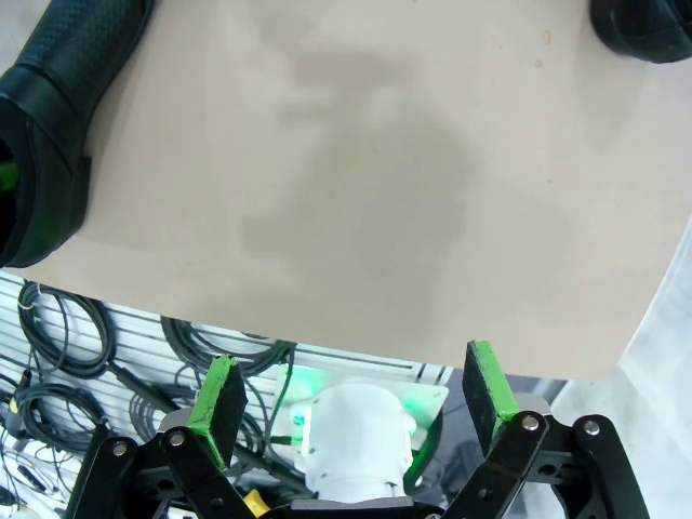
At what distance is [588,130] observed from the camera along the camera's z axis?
0.807 feet

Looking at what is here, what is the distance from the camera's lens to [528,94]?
0.236 metres

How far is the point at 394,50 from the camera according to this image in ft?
0.738

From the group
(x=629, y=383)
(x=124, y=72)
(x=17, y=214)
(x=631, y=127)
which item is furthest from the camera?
(x=629, y=383)

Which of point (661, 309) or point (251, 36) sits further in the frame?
point (661, 309)

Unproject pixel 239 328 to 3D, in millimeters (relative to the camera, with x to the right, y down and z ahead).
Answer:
(-89, 49, 317)

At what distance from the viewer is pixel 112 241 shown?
0.278 m

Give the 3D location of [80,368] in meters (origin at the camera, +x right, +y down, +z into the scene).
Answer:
(-0.418, 0.154, 0.503)

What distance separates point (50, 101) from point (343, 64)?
0.602 ft

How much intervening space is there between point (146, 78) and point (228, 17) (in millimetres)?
71

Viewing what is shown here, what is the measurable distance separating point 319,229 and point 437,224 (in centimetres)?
8.5

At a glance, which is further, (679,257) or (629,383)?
(629,383)

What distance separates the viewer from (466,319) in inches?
12.46

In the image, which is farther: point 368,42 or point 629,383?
point 629,383

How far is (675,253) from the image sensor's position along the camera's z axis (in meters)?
0.292

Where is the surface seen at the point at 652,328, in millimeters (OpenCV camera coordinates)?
(1079, 206, 1075)

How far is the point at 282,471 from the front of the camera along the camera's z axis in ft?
1.917

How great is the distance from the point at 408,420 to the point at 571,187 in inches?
15.46

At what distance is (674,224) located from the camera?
11.03 inches

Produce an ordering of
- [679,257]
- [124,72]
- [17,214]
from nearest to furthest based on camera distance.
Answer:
1. [17,214]
2. [124,72]
3. [679,257]

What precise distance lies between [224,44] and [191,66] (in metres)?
0.027

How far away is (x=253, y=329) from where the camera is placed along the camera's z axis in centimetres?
31.7

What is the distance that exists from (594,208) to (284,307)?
266 mm
